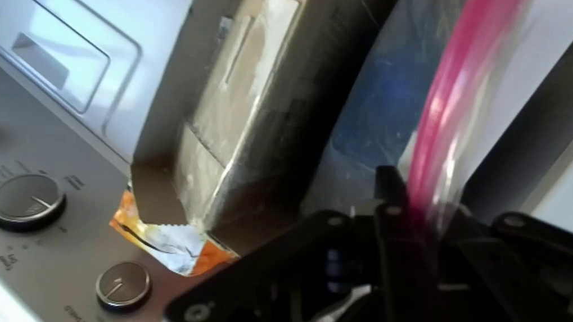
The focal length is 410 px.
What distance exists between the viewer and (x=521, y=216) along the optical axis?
0.117 metres

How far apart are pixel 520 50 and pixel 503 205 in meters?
0.178

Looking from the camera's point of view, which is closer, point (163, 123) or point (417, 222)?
point (417, 222)

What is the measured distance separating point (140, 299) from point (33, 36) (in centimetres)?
43.4

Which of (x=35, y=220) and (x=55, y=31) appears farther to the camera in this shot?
(x=55, y=31)

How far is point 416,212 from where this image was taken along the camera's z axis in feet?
0.407

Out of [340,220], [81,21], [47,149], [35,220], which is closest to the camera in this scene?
[340,220]

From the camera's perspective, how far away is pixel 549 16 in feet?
1.209

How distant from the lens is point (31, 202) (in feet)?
1.560

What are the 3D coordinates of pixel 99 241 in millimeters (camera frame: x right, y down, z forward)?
(-209, 90, 486)

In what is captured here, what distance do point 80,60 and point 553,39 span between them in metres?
0.589

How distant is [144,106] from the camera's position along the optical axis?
1.868 ft

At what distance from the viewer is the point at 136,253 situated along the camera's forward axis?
488mm

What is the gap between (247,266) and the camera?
0.335ft

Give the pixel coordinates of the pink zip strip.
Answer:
[461,75]

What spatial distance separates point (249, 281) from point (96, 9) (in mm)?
601

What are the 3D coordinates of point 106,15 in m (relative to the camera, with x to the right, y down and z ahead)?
(-0.246, -0.200, 0.582)

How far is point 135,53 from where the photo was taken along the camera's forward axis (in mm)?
569
